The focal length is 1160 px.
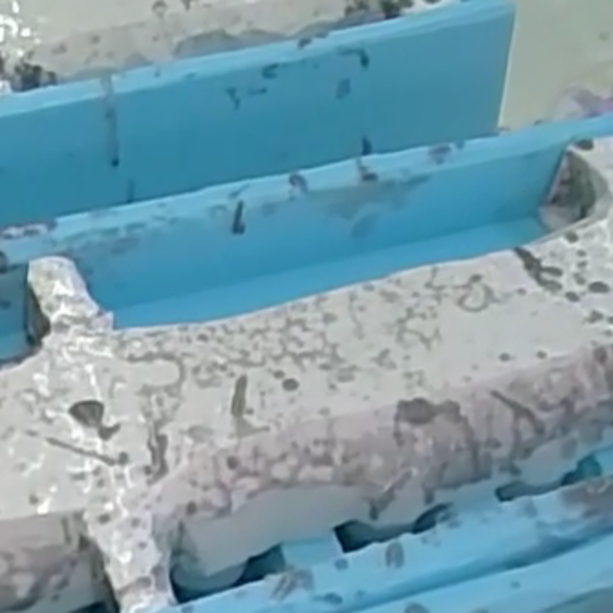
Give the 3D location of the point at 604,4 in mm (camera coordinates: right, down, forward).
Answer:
(188, -191, 723)

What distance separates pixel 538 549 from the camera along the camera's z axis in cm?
31.6

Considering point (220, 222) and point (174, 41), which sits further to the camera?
point (174, 41)

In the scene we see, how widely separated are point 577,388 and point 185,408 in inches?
4.78

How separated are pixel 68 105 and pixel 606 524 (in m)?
0.266

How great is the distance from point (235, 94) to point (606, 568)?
26.1 centimetres

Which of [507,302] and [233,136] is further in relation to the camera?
[233,136]

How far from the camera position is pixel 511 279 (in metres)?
0.385

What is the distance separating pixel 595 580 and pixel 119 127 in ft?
0.877

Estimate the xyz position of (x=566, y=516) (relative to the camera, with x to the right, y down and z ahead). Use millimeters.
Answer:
(70, 56, 319)

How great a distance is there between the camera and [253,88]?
19.32 inches

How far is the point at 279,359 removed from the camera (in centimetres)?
35.8

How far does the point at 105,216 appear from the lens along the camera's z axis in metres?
0.393

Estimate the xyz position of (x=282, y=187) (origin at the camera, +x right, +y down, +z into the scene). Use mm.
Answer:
(-8, -42, 409)

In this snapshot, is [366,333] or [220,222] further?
[220,222]

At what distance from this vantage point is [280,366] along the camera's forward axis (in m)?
0.356

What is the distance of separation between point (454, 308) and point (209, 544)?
0.109 meters

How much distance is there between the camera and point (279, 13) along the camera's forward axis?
532 millimetres

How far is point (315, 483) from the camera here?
1.127 ft

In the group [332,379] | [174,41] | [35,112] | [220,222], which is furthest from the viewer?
[174,41]

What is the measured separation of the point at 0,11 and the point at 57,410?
0.248m

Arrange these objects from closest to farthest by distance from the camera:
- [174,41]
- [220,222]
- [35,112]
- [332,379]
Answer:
[332,379] → [220,222] → [35,112] → [174,41]

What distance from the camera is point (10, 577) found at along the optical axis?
12.57 inches
